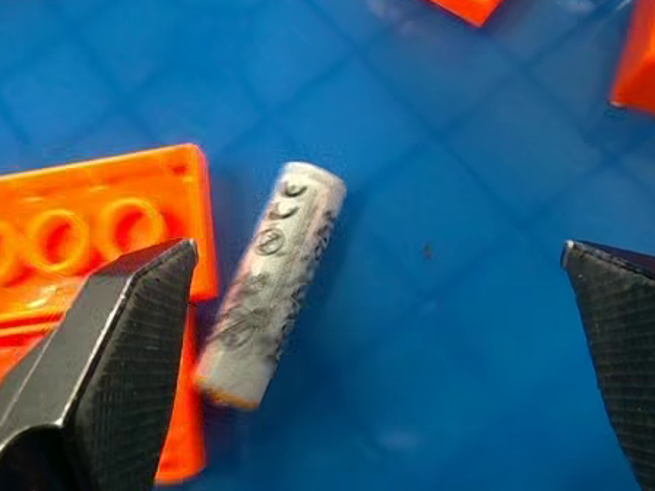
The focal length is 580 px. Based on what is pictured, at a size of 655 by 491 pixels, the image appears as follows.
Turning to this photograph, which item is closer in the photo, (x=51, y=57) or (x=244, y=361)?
(x=244, y=361)

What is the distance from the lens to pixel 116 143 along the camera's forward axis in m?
0.13

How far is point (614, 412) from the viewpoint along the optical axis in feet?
0.29

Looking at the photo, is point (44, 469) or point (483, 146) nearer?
point (44, 469)

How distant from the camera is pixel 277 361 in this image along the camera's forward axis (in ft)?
0.36

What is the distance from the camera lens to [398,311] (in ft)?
0.38

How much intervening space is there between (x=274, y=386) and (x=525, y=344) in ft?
0.16

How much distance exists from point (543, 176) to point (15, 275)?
0.360 feet

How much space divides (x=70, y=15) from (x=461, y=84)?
98mm

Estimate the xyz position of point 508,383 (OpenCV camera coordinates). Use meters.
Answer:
(0.034, 0.026, 0.113)

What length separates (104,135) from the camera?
13.0cm

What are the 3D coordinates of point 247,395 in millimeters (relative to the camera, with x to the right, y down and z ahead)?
(-14, 27, 105)

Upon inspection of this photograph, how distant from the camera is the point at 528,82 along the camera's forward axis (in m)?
0.13

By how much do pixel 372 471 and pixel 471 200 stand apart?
0.06 meters

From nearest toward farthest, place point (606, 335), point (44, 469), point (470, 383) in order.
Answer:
point (44, 469) → point (606, 335) → point (470, 383)

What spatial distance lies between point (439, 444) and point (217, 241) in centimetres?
5.9

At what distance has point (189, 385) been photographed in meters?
0.11

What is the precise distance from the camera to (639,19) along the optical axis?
0.12 metres

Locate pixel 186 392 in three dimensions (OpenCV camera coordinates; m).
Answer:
(-0.026, 0.027, 0.106)

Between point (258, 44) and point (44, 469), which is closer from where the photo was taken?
point (44, 469)

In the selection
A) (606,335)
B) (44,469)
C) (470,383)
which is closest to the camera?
(44,469)

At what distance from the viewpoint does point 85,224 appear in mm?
112

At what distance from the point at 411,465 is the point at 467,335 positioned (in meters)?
0.03
